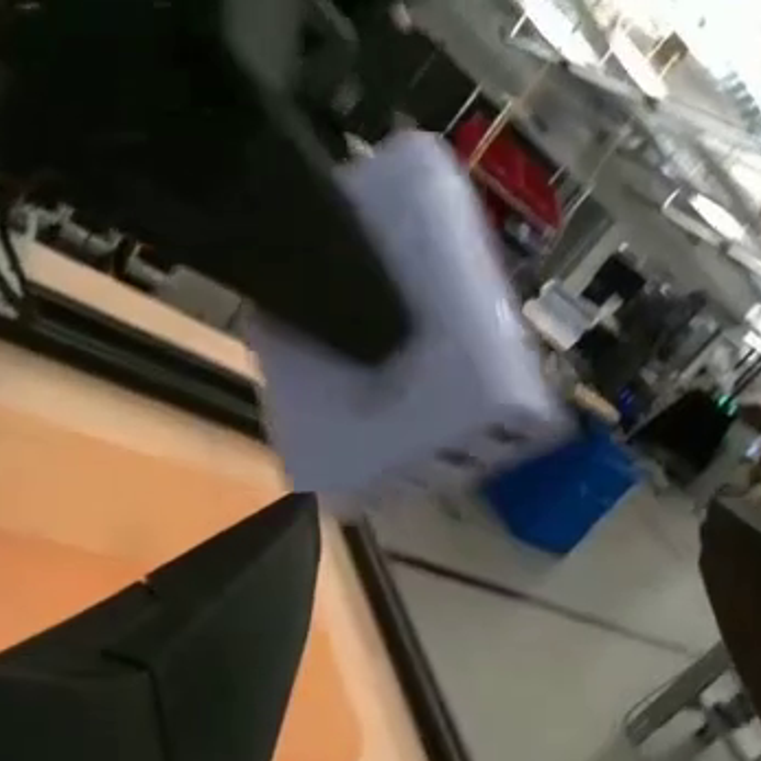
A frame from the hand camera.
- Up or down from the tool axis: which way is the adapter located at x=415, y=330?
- up
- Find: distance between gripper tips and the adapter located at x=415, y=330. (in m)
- 0.036 m
